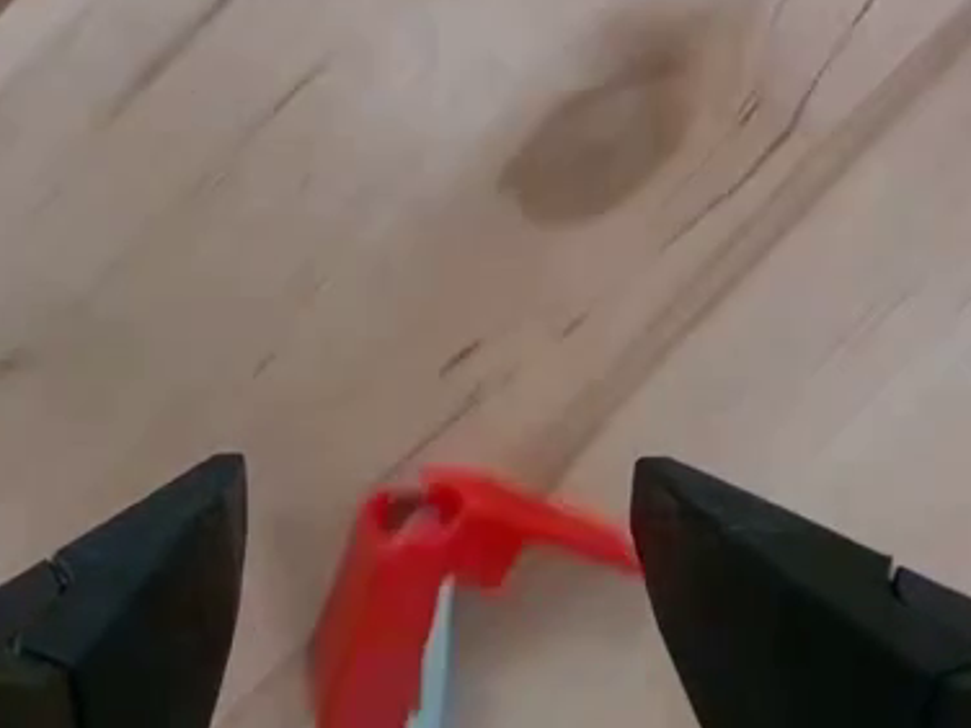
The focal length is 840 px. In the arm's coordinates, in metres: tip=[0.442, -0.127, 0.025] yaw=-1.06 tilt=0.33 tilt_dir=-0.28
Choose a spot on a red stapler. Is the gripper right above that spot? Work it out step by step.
Red stapler: pixel (422, 620)
Where the gripper would land: (432, 496)
Error right in the picture ≈ -0.002 m
Error up in the picture ≈ -0.016 m
Picture right, in the arm's axes = (cos(yaw), sin(yaw)) = (cos(-1.06), sin(-1.06)) = (0.489, -0.872)
Picture up, in the arm's axes = (-sin(yaw), cos(yaw)) = (0.872, 0.489)
Move = error right · picture right + error up · picture up = -0.002 · (0.489, -0.872) + (-0.016) · (0.872, 0.489) = (-0.015, -0.006) m
Target = tip + move = (0.442, -0.127) + (-0.015, -0.006) = (0.427, -0.133) m
Length of the move = √((-0.015)² + (-0.006)²) = 0.016 m
Lined up (within 0.02 m)? 0.016 < 0.02, so yes
